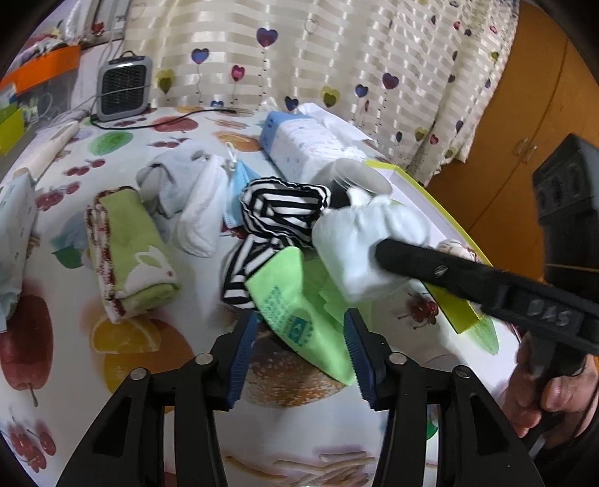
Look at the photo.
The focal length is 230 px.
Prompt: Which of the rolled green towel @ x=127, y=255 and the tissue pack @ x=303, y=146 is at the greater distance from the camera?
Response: The tissue pack

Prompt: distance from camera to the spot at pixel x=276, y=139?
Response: Approximately 10.8 in

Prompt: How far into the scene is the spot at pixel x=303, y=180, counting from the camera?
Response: Approximately 9.8 in

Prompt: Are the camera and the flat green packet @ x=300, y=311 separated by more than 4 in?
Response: Yes

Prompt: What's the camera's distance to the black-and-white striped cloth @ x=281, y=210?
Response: Approximately 6.8 in

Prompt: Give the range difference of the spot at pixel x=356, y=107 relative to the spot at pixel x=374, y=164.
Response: Approximately 11.1 in

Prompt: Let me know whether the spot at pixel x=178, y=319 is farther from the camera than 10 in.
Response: No

